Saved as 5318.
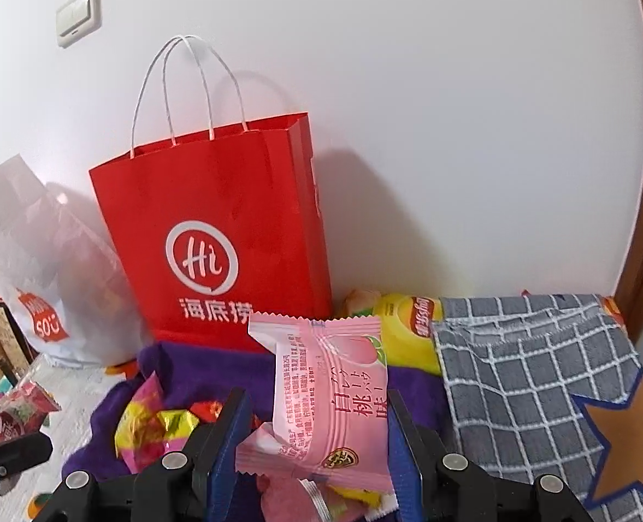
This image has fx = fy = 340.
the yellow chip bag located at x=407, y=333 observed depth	363 millimetres
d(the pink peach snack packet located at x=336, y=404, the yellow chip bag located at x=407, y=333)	279 millimetres
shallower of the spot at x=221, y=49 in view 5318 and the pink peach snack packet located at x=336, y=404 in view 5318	The pink peach snack packet located at x=336, y=404 in view 5318
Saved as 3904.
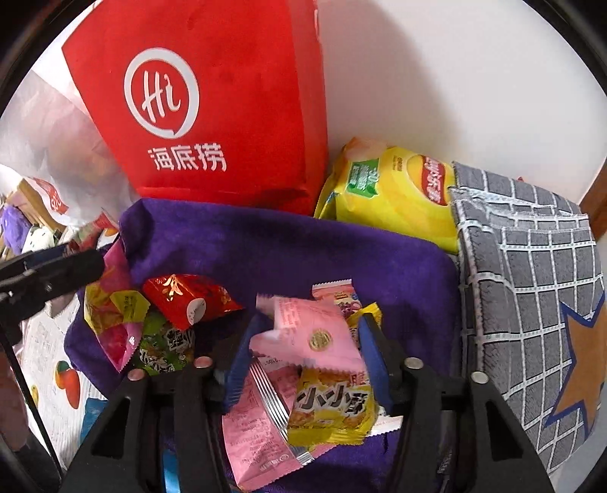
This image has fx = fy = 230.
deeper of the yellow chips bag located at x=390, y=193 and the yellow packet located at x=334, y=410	The yellow chips bag
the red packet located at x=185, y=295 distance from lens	142 millimetres
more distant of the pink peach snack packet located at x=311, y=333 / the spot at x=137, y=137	The spot at x=137, y=137
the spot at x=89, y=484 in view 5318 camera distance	53 millimetres
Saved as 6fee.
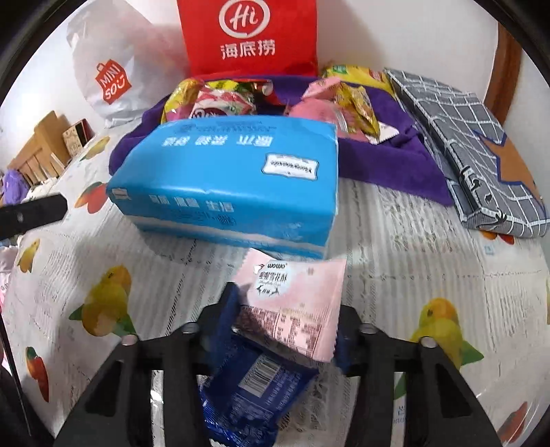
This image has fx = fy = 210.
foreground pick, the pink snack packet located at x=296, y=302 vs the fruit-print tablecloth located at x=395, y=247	The pink snack packet
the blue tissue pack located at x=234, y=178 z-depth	101 millimetres
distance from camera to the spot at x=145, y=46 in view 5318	326 millimetres
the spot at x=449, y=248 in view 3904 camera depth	188 millimetres
